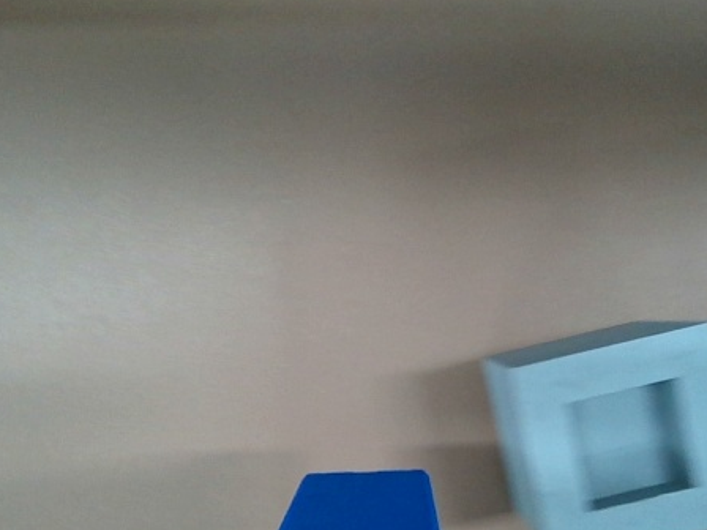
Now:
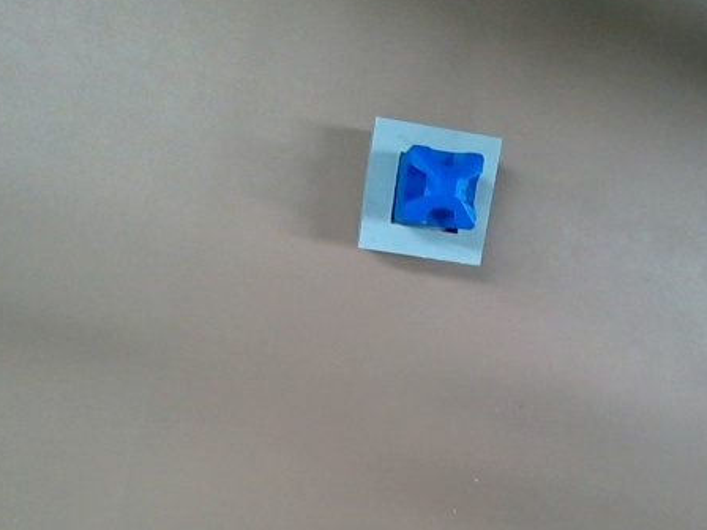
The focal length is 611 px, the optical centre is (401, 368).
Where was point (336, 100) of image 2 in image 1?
[419, 332]
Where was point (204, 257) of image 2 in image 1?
out of view
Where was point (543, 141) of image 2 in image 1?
out of view
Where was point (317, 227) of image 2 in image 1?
[448, 512]
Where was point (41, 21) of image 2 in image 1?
[8, 376]
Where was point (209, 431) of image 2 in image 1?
out of view
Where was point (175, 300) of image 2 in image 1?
out of view
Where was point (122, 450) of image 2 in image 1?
out of view
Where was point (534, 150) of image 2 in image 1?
out of view
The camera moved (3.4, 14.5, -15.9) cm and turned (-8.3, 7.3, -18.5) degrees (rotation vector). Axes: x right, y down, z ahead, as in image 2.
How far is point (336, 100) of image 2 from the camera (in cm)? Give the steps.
Same point in image 1: (419, 332)
Lens distortion: small
With the camera's turn undone = (419, 332) rotated by (8.3, -7.3, 18.5) degrees = (367, 238)
Parallax in y = 238 - 100 = 138 px
Pixels from centre = 238 - 368 = -130 px
Depth = (focal length · move down - pixels from centre · move ahead) / parallax = (611 · 14.5 - (-130) · (-15.9)) / 138 = (8859.5 - 2067) / 138 = 6792.5 / 138 = 49.2 cm
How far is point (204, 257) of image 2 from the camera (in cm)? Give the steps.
Same point in image 1: out of view, so can't triangulate
Estimated depth ≈ 50.0 cm
